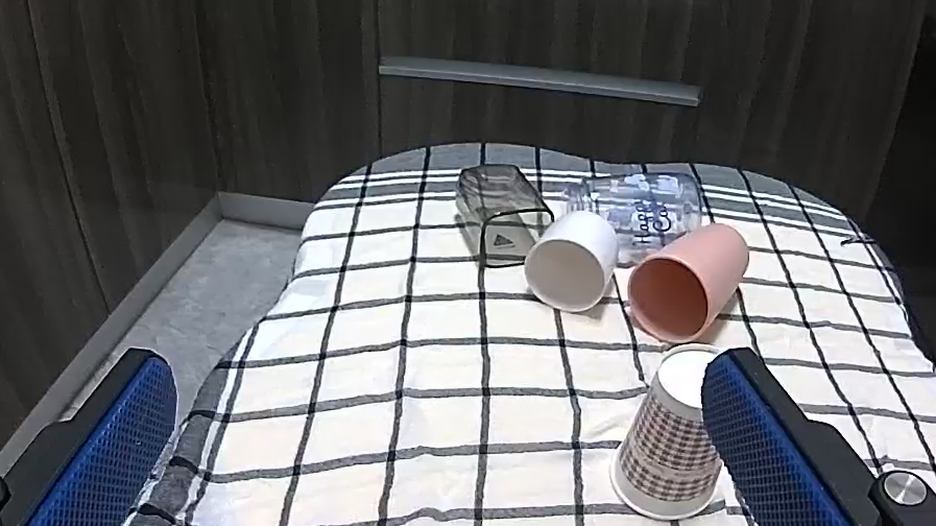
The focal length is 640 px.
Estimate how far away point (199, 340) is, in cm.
111.7
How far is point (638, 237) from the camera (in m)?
0.540
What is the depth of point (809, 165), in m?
1.075
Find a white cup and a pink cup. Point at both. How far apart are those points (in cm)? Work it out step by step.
White cup: at (570, 266), depth: about 48.8 cm
Pink cup: at (680, 290), depth: about 48.0 cm
Gap across the image: about 9.3 cm
Depth gap = 48.8 - 48.0 = 0.8 cm
Total distance = sqrt(gap across the image^2 + depth gap^2) = sqrt(9.3^2 + 0.8^2) = 9.3 cm
